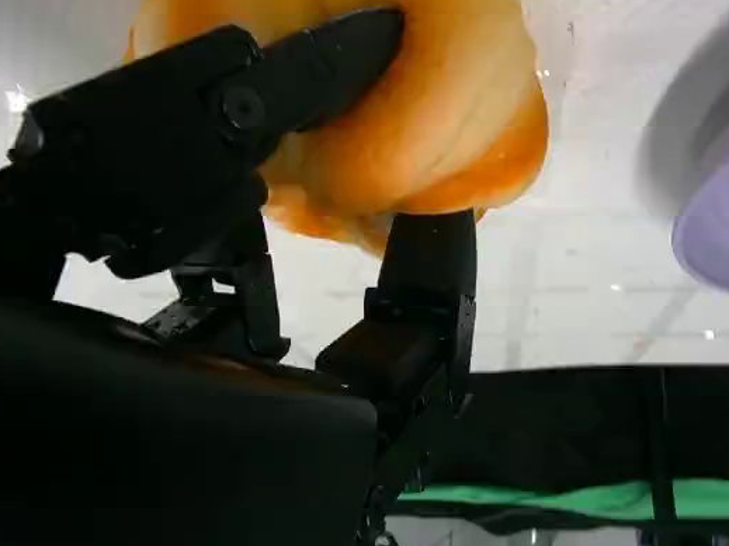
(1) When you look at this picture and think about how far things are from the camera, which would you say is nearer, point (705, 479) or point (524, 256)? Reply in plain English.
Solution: Point (524, 256) is closest.
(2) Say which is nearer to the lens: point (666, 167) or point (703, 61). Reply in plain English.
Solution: Point (703, 61), by the look of it.
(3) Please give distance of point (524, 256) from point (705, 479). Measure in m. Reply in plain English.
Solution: About 0.560 meters, straight-line.
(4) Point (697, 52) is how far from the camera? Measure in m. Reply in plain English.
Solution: Maybe 0.131 meters.
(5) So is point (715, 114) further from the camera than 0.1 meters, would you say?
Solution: yes
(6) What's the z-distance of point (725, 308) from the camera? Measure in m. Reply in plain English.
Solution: It's about 0.297 meters away.
